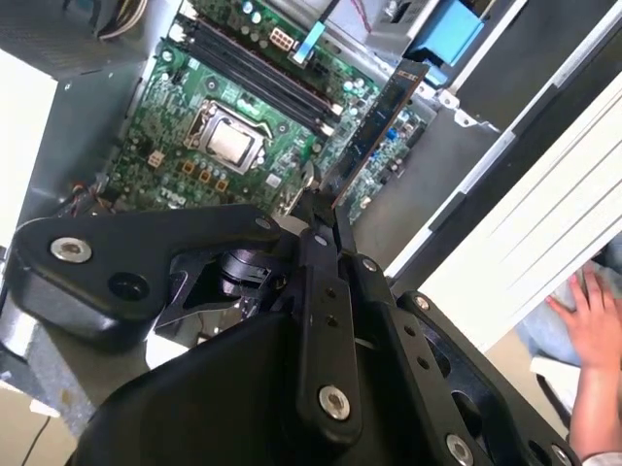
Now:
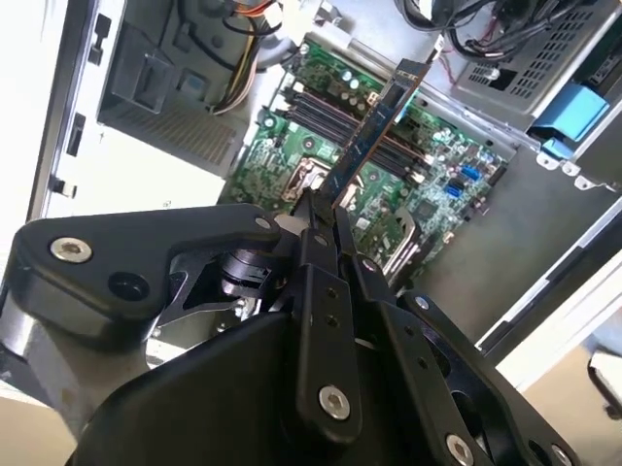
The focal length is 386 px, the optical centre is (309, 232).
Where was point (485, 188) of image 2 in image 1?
[403, 150]
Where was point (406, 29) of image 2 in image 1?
out of view
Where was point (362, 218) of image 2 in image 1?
[272, 175]
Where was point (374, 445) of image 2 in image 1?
on the gripper
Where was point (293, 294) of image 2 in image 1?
on the gripper
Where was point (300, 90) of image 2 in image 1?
[193, 17]
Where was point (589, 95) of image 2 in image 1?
[462, 12]
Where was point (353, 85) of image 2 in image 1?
[255, 20]
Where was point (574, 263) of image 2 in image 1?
[456, 210]
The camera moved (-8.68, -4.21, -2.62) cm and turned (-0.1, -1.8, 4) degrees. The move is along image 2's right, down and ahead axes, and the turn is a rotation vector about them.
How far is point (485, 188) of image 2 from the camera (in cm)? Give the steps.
Match in image 1: (403, 150)
Lens distortion: small
With the camera's turn undone = (403, 150) rotated by (0.1, 1.8, -4) degrees = (410, 142)
Parallax in x = 410 - 485 = -75 px
Pixels from centre = 410 - 309 = 101 px
Depth = (focal length * move right - pixels from centre * move ahead) / parallax = (386 * (-8.68) - 101 * (-2.62)) / (-75) = (-3350.48 - (-264.62)) / (-75) = -3085.86 / (-75) = 41.1 cm
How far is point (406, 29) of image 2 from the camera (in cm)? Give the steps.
Match in image 1: out of view, so can't triangulate
Estimated depth ≈ 34.7 cm
